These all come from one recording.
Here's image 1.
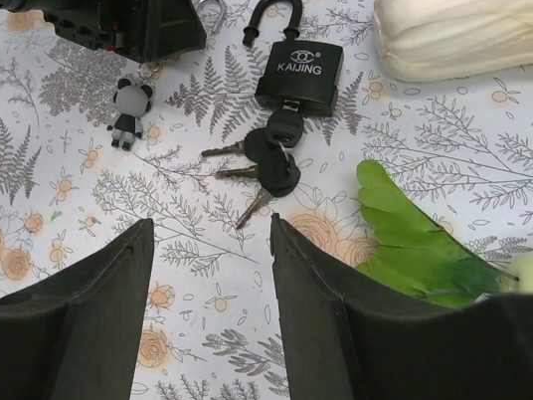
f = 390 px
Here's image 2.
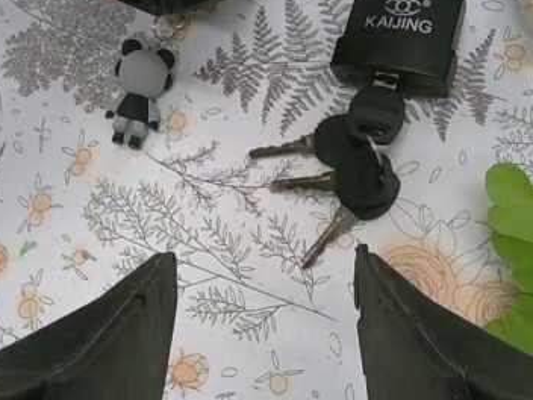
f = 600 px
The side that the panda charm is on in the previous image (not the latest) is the left.
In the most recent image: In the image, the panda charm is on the left.
